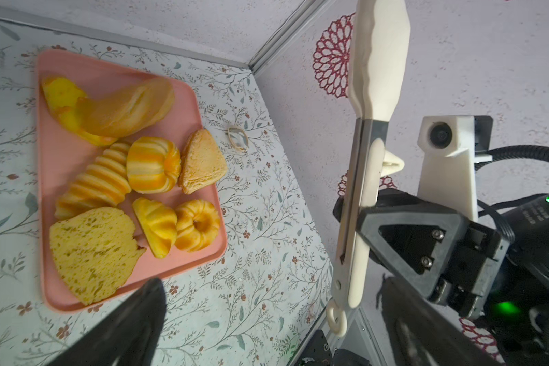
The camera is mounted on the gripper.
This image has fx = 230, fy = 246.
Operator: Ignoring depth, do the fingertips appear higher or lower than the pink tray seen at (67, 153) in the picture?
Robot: In the picture, the fingertips appear lower than the pink tray seen at (67, 153).
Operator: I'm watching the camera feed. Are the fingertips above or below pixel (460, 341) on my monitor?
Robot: The fingertips appear above pixel (460, 341) in the shot.
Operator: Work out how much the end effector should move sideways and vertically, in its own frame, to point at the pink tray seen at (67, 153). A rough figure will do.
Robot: Move the gripper 31 cm to the left and 6 cm down.
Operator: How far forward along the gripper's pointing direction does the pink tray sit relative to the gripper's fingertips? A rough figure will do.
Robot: It's 25 cm.
